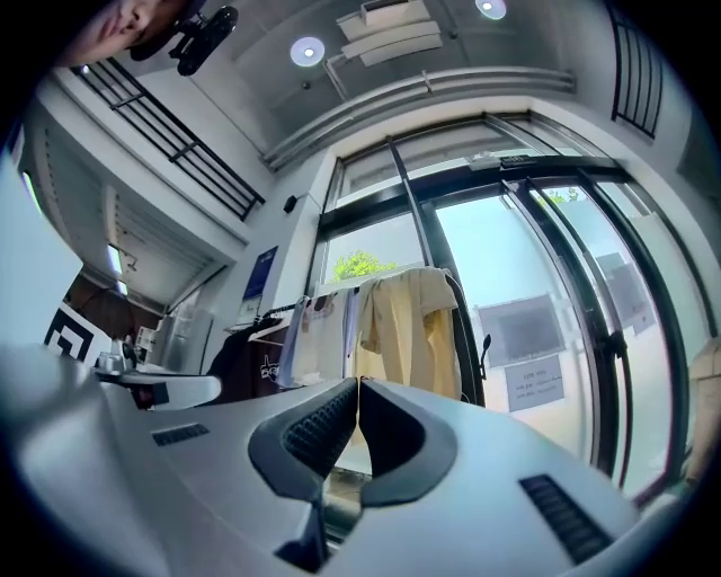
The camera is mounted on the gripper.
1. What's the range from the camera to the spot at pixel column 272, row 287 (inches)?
42.2 in
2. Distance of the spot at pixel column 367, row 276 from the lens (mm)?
1228 mm
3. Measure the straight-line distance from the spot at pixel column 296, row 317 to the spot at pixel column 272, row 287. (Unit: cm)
48.7 cm
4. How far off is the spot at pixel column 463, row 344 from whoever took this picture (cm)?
40.3 cm
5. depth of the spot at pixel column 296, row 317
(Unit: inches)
28.6 in
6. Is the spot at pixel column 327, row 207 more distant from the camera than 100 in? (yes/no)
No
